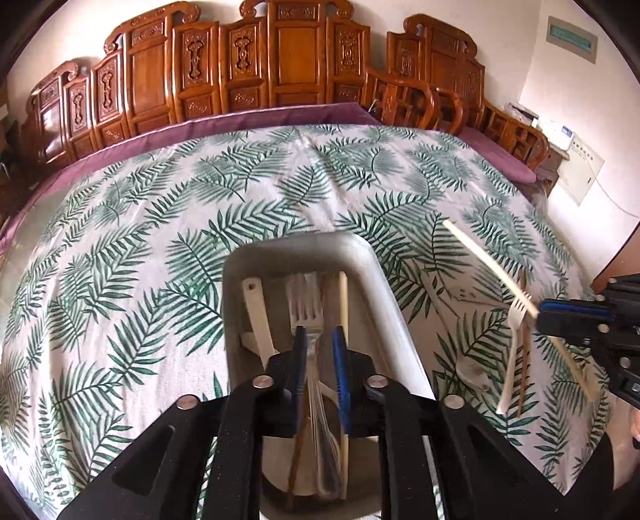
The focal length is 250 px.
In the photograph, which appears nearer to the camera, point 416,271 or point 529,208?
point 416,271

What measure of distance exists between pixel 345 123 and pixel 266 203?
71.1cm

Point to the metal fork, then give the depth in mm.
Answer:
(307, 316), 210 mm

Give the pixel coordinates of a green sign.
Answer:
(571, 40)

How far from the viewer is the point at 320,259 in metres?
0.228

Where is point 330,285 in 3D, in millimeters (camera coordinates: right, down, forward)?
(10, 24, 236)

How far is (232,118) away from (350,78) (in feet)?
1.931

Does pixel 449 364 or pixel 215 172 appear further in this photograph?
pixel 215 172

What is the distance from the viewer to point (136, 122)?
81.5cm

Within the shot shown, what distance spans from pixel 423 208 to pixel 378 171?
0.108 m

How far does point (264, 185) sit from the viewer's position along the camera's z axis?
0.347 m

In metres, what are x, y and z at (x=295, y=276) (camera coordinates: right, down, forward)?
(-0.023, 0.015, 0.231)

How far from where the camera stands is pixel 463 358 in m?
0.198

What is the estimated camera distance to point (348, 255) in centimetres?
22.5

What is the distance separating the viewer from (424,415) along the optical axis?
63 millimetres

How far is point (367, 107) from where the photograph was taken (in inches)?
39.97

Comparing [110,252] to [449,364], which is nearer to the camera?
[449,364]

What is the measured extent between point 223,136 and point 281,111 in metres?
0.567

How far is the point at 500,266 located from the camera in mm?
283
